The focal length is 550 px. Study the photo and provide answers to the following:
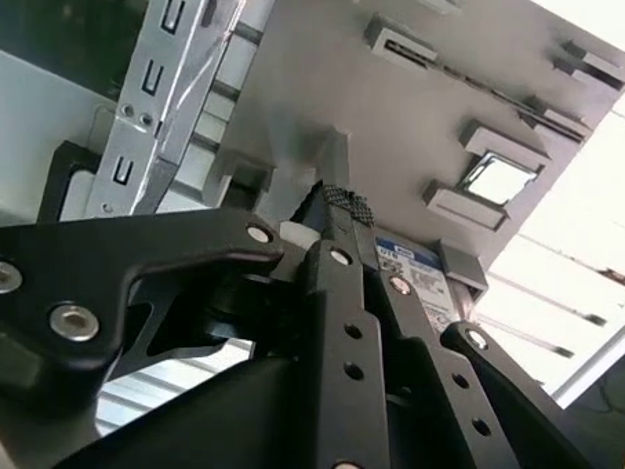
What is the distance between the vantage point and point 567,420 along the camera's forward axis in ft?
0.352

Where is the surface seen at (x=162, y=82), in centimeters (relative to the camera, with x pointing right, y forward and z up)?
(-5.0, 18.0, 5.0)

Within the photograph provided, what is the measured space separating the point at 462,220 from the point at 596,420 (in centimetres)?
161.9

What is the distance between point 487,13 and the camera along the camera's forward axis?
0.323m

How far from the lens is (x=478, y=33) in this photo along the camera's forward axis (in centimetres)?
32.9

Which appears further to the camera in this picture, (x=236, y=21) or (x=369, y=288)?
(x=236, y=21)

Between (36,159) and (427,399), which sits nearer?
(427,399)

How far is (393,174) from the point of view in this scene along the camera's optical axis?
1.232 ft

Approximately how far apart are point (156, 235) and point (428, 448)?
0.060 meters

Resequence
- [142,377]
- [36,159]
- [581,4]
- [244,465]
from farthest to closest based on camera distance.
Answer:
[142,377], [581,4], [36,159], [244,465]

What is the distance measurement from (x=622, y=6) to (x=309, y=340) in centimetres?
33.4

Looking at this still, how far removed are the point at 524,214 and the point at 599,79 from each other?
4.12 inches

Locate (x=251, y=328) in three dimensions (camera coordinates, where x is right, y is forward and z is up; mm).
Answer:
(-13, 113, -20)

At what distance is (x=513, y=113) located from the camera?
352 millimetres

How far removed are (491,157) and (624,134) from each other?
94mm

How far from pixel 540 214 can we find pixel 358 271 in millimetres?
314

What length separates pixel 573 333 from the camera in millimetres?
455

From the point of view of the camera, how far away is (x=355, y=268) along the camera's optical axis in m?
0.125

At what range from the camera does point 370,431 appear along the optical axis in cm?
7.6

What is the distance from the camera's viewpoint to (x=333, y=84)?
1.136 ft

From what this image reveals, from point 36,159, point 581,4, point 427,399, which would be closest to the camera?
point 427,399

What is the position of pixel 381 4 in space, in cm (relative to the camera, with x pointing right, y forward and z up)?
(4.0, 32.1, 13.4)

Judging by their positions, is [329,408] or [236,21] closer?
[329,408]
